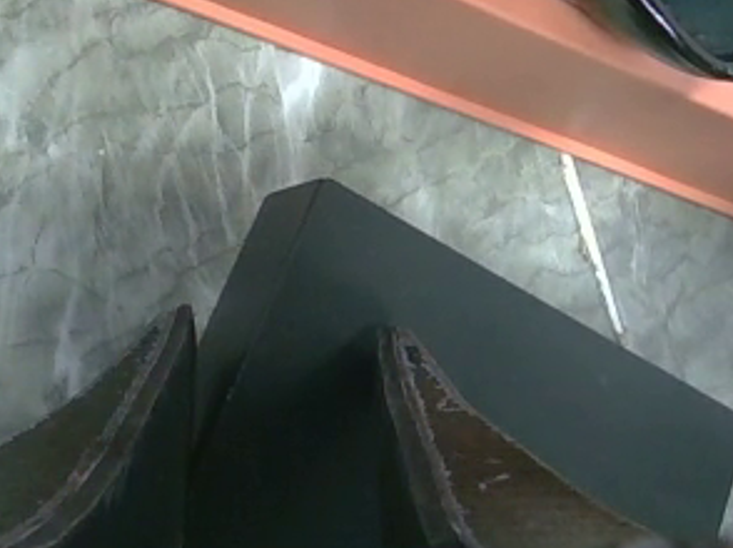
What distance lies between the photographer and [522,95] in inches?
7.21

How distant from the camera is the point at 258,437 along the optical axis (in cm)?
9.9

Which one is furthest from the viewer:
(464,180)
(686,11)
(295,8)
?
(464,180)

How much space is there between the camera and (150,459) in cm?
9.2

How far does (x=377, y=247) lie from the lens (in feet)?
0.49

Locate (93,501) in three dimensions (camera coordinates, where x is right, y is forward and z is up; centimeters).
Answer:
(-2.3, 8.1, -1.9)

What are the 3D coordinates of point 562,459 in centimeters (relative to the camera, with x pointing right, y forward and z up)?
(3.3, 16.8, -3.1)

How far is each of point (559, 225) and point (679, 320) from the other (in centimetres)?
3.7

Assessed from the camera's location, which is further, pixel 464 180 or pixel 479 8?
pixel 464 180

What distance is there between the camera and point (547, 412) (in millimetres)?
166

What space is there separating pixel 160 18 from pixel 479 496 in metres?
0.11

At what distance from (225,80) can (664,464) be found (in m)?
0.10

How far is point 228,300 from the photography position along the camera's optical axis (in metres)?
0.16

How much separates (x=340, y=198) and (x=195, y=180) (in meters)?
0.03

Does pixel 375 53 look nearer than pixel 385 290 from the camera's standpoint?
No

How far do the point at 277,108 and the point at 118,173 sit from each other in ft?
0.10

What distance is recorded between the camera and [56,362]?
156mm

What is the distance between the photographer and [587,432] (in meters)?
0.17

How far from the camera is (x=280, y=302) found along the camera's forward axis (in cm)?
14.1

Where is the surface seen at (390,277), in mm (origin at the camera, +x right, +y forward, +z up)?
(4, 150, 0)

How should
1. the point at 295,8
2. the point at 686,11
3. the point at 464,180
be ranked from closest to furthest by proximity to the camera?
1. the point at 686,11
2. the point at 295,8
3. the point at 464,180

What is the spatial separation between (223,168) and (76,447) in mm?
81

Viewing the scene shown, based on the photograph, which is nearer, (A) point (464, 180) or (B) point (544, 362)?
(B) point (544, 362)
